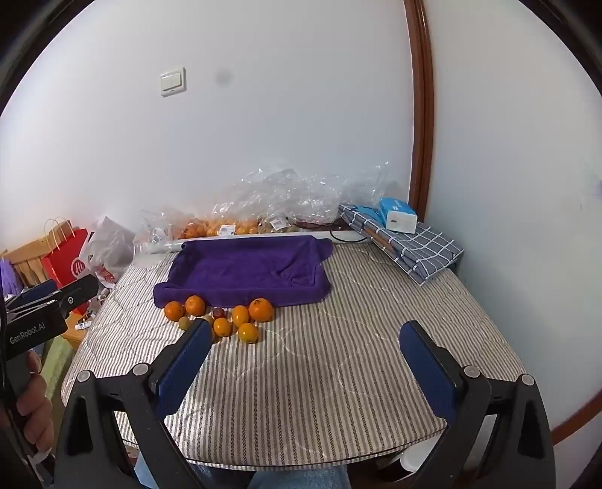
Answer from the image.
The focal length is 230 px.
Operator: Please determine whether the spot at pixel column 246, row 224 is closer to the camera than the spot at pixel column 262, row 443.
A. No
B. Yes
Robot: A.
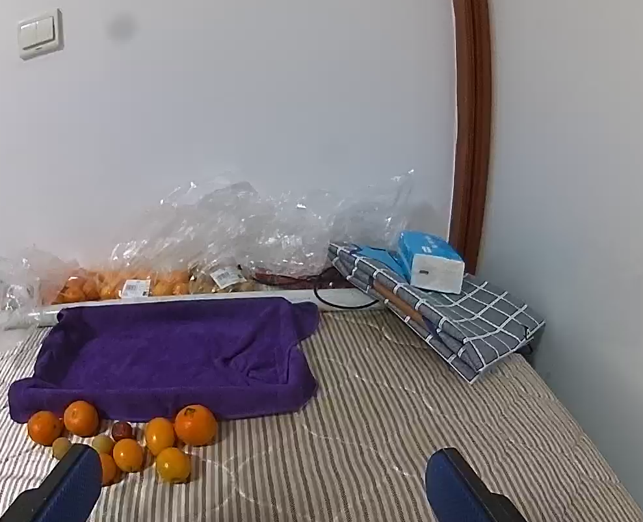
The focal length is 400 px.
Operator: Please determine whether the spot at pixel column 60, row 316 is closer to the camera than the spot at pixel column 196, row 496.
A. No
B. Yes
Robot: A.
